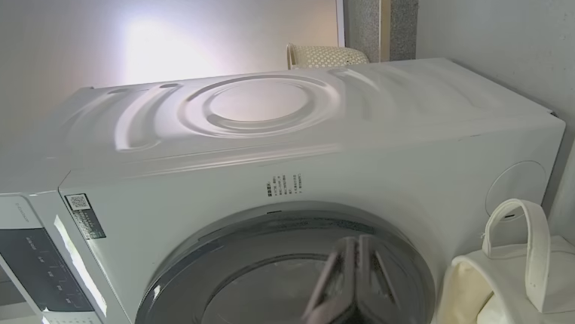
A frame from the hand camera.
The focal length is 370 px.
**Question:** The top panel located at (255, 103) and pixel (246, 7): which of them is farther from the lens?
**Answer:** Pixel (246, 7).

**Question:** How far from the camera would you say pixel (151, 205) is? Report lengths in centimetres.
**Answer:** 48.7 centimetres.

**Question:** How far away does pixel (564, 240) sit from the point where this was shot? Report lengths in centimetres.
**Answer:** 53.5 centimetres.

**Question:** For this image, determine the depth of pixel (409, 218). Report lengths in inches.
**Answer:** 21.5 inches.

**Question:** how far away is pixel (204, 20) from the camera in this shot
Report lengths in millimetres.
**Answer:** 1332 millimetres.

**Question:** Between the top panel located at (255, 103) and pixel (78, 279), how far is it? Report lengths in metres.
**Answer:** 0.363 metres.

